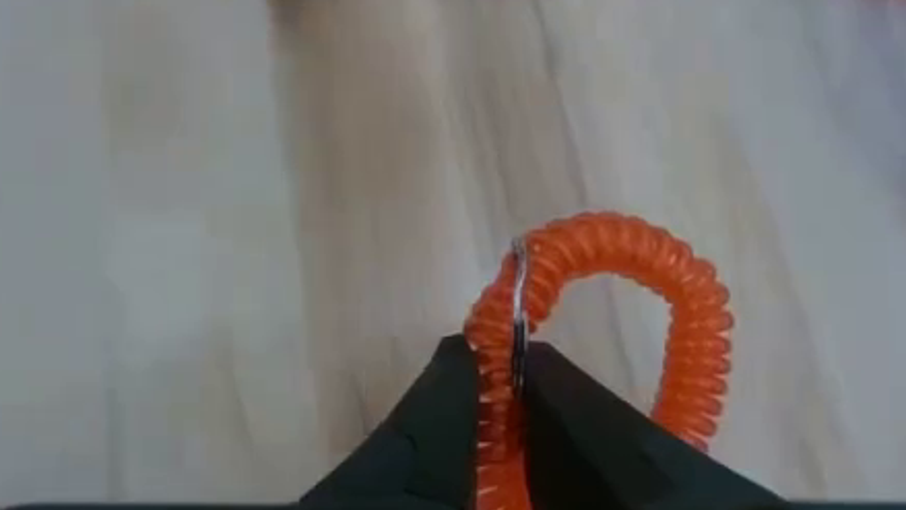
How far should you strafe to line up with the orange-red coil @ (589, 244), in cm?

Right: 1.4 cm.

